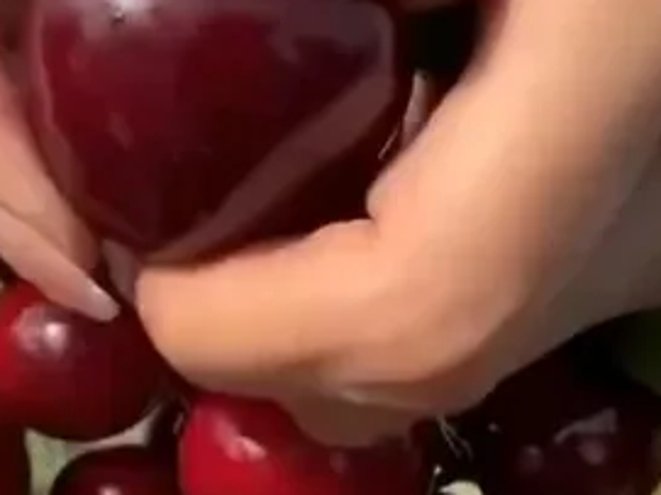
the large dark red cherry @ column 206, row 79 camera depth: 11.6 inches
